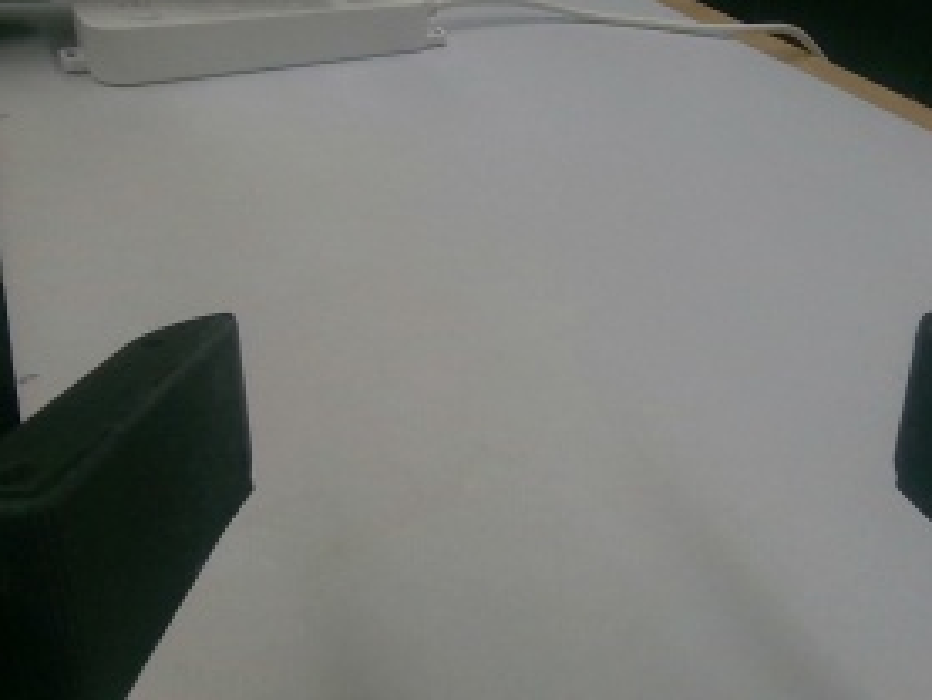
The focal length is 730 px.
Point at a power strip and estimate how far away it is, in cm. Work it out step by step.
Position in the image: (203, 28)
Edges: (78, 39), (433, 13)
Size in pixels = sqrt((433 - 78)^2 + (39 - 13)^2) = 356 px
True size ≈ 20.5 cm
Distance from the camera = focal length * true size / size in pixels = 730 * 20.5 / 356 = 42.0 cm
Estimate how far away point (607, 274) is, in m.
0.30
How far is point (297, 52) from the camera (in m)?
0.43
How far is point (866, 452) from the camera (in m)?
0.24
